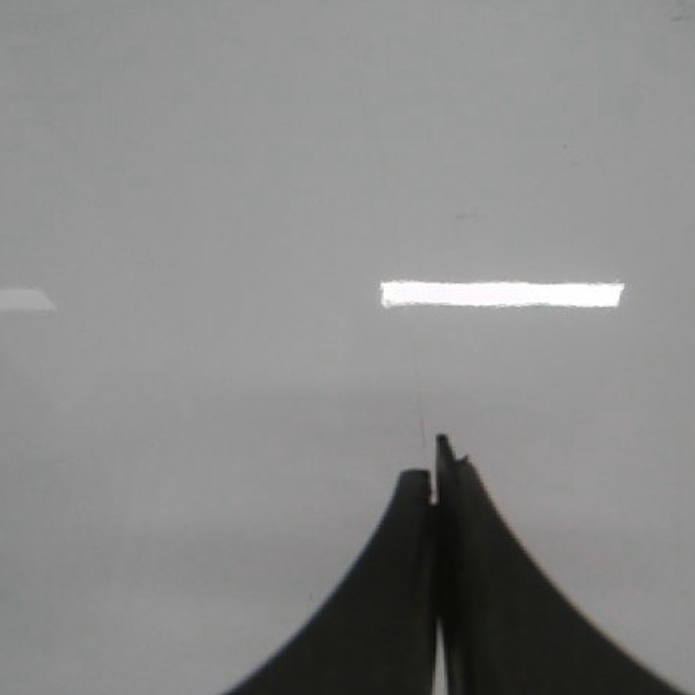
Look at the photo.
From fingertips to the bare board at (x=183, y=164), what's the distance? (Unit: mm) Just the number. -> 249
